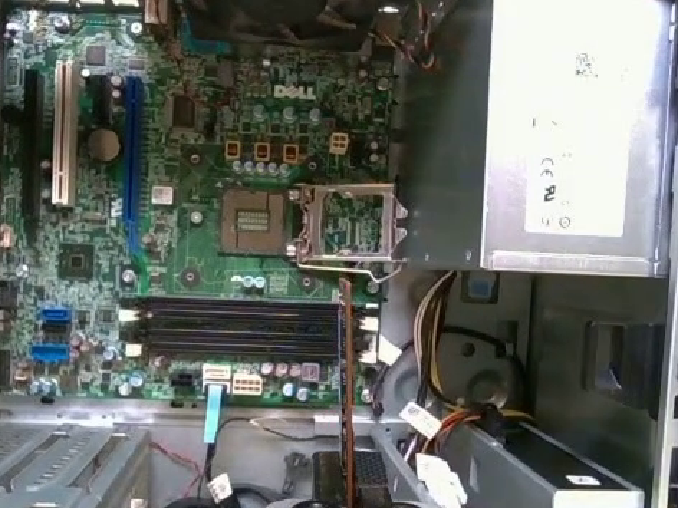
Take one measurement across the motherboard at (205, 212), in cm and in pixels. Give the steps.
True size: about 24.6 cm
Edge pixels: (2, 201), (395, 224)
Apparent size = sqrt((395 - 2)^2 + (224 - 201)^2) = 394 px
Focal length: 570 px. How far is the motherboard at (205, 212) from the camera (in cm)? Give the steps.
Depth = focal length * true size / apparent size = 570 * 24.6 / 394 = 35.6 cm
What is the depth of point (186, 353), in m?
0.366
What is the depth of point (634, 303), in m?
0.270
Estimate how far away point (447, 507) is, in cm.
25.7
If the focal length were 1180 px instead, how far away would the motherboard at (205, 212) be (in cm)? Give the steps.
Depth = focal length * true size / apparent size = 1180 * 24.6 / 394 = 73.7 cm
